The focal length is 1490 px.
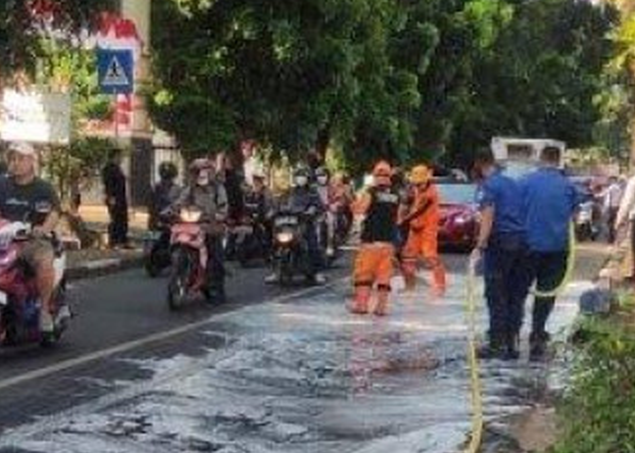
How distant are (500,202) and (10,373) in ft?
14.9

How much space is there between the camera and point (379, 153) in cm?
3977

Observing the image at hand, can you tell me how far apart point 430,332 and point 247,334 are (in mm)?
1936

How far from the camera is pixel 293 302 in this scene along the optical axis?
17046mm

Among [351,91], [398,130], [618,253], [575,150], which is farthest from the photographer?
[575,150]

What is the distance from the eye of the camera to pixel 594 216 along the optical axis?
4120 centimetres

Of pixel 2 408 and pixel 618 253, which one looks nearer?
pixel 2 408

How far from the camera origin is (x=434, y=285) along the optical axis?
63.1ft

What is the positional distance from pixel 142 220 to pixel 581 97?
3334 centimetres

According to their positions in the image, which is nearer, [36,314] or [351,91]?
[36,314]

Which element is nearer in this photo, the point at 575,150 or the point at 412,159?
the point at 412,159

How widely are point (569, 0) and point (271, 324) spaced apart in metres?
39.4

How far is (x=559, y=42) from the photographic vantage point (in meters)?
53.5

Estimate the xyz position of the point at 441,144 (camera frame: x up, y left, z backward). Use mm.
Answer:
(2517, -3806, -45942)

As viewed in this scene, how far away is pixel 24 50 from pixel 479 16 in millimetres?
26634

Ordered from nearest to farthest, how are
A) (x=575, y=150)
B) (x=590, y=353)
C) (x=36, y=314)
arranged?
(x=590, y=353) → (x=36, y=314) → (x=575, y=150)

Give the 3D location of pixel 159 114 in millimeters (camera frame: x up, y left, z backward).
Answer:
(2154, 3045, -28717)

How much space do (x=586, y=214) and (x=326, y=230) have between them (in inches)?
766

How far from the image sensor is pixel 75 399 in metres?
9.67

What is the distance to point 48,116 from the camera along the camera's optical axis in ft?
66.0

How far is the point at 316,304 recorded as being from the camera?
665 inches

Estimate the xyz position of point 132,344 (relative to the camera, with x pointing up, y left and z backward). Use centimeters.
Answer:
(-100, 157, -1258)

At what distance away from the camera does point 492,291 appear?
512 inches
